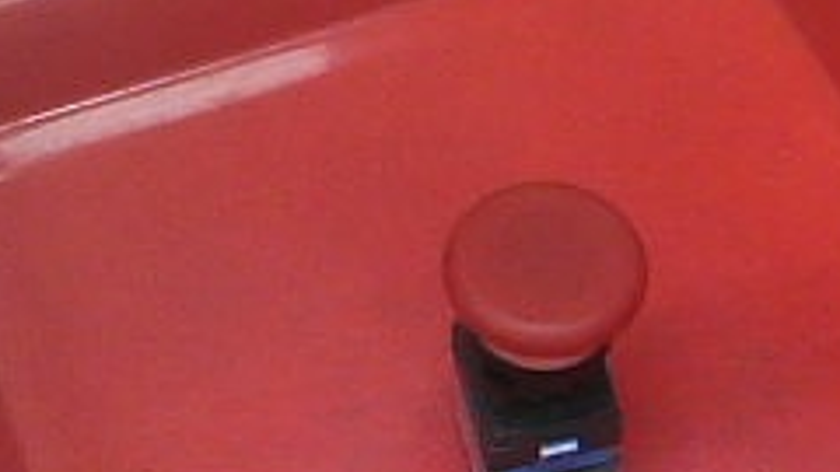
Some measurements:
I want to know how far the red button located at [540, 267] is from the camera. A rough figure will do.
32 cm

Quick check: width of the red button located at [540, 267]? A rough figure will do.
4 cm

